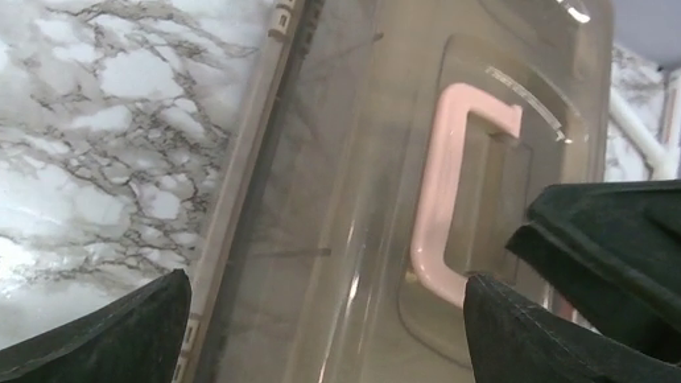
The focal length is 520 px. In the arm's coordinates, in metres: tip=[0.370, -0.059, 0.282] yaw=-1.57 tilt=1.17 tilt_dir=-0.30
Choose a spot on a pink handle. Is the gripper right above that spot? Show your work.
Pink handle: at (459, 98)
Going straight down, the gripper lands at: (126, 309)
Gap right in the picture ≈ 0.107 m
Gap up in the picture ≈ 0.103 m
Picture right, in the arm's axes = (cos(yaw), sin(yaw)) = (cos(-1.57), sin(-1.57)) = (0.001, -1.000)
Picture up, in the arm's axes = (-sin(yaw), cos(yaw)) = (1.000, 0.001)
Move = gap right × picture right + gap up × picture up = 0.107 × (0.001, -1.000) + 0.103 × (1.000, 0.001) = (0.103, -0.107) m
Goal = tip + move = (0.370, -0.059) + (0.103, -0.107) = (0.473, -0.166) m
Distance to move = √(0.103² + (-0.107)²) = 0.149 m
Lined up (within 0.02 m)? 0.149 ≥ 0.02, so no
